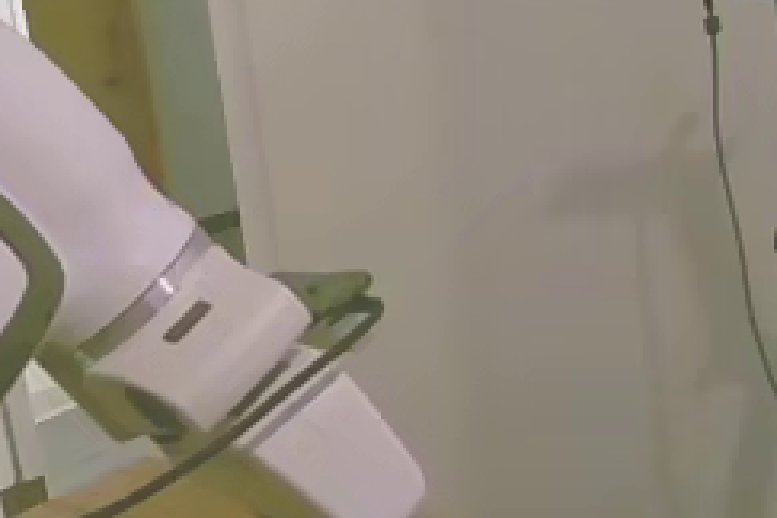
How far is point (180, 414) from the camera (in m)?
0.466
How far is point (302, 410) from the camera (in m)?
0.467
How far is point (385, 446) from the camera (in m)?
0.477
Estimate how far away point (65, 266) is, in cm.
46.2
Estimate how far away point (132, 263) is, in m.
0.491
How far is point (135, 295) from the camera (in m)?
0.496
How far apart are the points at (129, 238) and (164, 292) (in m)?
0.025
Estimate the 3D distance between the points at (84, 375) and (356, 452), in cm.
11.6
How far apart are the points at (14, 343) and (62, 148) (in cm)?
8.2
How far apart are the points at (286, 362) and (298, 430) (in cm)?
2.7
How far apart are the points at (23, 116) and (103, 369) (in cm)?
10.1
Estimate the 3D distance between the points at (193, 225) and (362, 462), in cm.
12.7
